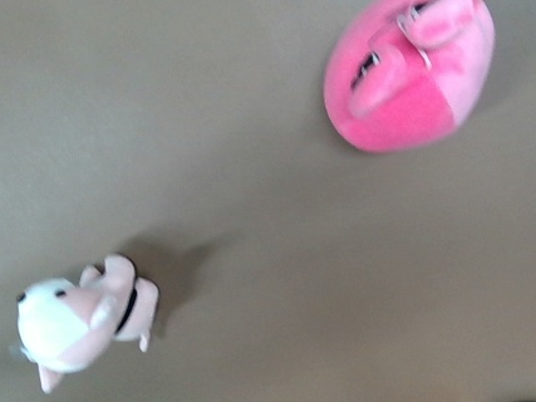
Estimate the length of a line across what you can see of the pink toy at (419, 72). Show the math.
Actual size ≈ 14.8 cm
Edges: (350, 26), (472, 107)
Size in pixels = √((472 − 350)² + (107 − 26)²) = 146 px
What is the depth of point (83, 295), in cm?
59.8
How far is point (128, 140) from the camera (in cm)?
62.8
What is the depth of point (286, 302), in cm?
71.0
